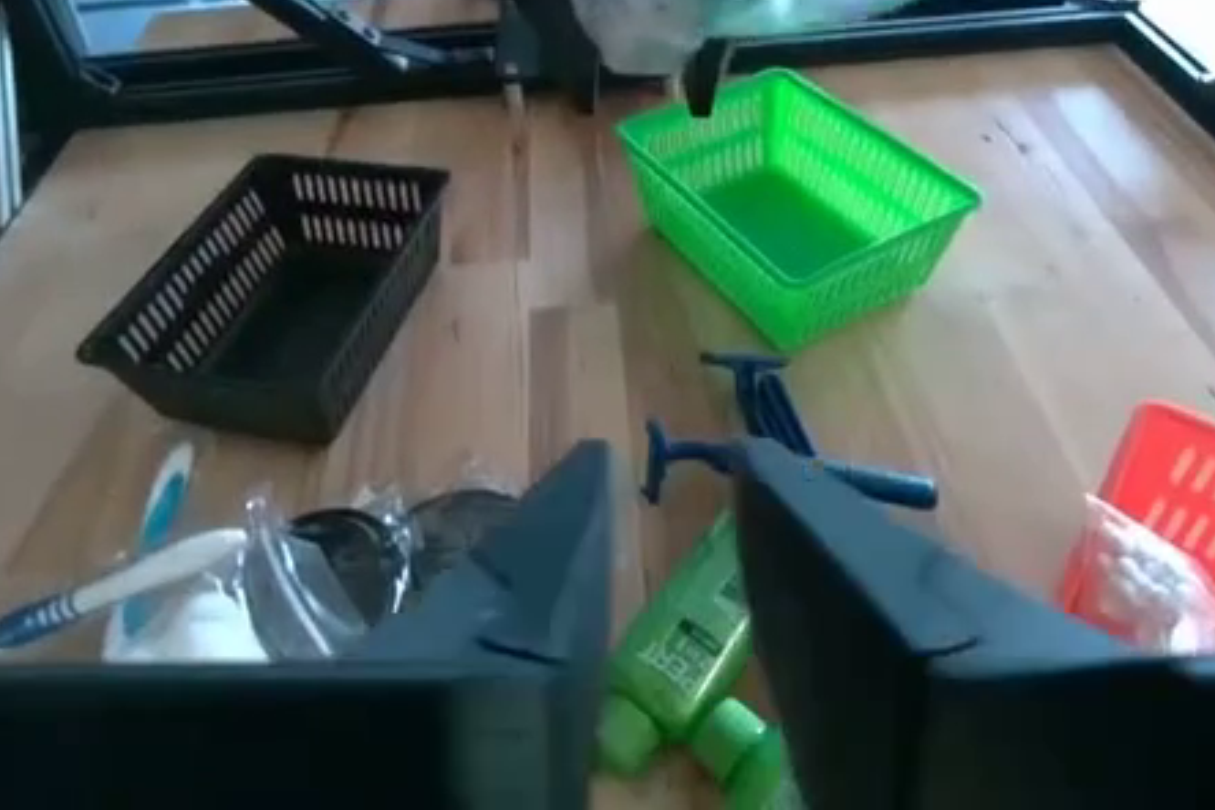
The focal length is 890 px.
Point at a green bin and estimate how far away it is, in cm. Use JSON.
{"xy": [811, 212], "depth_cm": 48.0}
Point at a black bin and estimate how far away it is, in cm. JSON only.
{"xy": [244, 340], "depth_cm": 43.6}
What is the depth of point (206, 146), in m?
0.572
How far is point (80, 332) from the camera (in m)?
0.448
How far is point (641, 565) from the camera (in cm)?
33.4
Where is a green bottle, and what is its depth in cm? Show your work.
Location: (677, 663)
Opposite edges: (639, 619), (726, 690)
Size in the image = sqrt((726 - 639)^2 + (690 - 619)^2) = 112 px
Actual size: about 3.5 cm
Depth = focal length * actual size / size in the image = 890 * 3.5 / 112 = 27.8 cm
